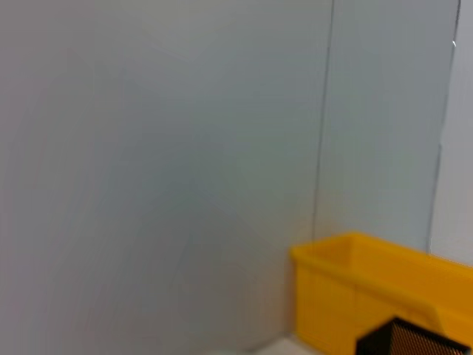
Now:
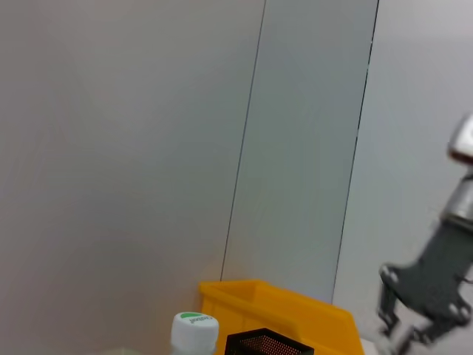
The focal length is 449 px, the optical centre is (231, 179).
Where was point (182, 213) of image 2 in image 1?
[265, 169]
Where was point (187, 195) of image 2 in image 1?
[269, 146]
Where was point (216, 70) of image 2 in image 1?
out of view
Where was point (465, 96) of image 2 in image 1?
out of view
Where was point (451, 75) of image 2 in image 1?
out of view
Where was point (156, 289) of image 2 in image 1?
[243, 265]
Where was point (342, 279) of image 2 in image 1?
[443, 210]
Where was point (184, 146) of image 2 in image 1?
[261, 83]
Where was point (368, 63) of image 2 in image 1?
out of view
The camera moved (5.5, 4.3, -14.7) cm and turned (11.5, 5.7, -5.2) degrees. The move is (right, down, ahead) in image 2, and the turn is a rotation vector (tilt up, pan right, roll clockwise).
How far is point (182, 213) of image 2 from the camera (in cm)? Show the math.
Match in image 1: (265, 169)
Lens distortion: small
Corrected for the turn = (265, 169) rotated by (-11.5, -5.7, 5.2) degrees = (217, 261)
Shift in y = 261 - 213 = 48 px
Pixels from centre = 261 - 179 = 82 px
Depth = (focal length × move down - pixels from centre × move ahead) / shift = (449 × 4.3 - 82 × (-14.7)) / 48 = (1930.7 - (-1205.4)) / 48 = 3136.1 / 48 = 65.3 cm
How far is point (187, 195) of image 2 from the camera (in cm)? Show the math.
Match in image 1: (269, 146)
Lens distortion: small
Corrected for the turn = (269, 146) rotated by (-11.5, -5.7, 5.2) degrees = (223, 238)
Shift in y = 238 - 195 = 43 px
Pixels from centre = 238 - 179 = 59 px
Depth = (focal length × move down - pixels from centre × move ahead) / shift = (449 × 4.3 - 59 × (-14.7)) / 43 = (1930.7 - (-867.3)) / 43 = 2798 / 43 = 65.1 cm
